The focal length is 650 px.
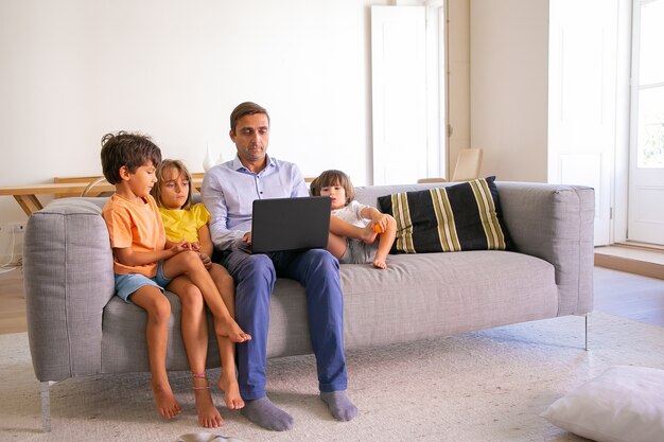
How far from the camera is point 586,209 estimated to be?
261 centimetres

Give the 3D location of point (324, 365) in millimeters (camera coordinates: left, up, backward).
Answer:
(25, -462, -2084)

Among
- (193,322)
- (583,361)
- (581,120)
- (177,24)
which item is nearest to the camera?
(193,322)

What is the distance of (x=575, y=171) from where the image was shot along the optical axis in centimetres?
479

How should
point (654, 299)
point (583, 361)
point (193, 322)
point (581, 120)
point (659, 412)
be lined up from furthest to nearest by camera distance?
1. point (581, 120)
2. point (654, 299)
3. point (583, 361)
4. point (193, 322)
5. point (659, 412)

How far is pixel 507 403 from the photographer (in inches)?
81.6

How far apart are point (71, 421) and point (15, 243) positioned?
12.6 feet

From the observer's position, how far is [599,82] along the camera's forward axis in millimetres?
4797

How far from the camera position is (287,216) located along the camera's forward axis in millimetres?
2143

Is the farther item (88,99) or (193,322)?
(88,99)

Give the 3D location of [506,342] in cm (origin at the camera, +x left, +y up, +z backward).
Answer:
(-73, -51, -273)

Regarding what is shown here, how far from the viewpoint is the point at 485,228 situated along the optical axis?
2773mm

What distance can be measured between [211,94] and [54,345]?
4.16 meters

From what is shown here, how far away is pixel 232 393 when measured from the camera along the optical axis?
6.49ft

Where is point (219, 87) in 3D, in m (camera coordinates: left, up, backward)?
(1.01, 1.20, -5.83)

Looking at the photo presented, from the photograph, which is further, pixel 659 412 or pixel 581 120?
pixel 581 120

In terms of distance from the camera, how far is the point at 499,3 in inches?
205

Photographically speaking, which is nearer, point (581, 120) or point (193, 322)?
point (193, 322)

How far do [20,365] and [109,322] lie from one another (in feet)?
2.85

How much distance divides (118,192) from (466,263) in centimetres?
129

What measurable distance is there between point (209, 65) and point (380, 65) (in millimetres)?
1626

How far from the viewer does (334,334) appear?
2.08 m

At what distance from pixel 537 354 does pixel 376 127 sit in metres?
4.02
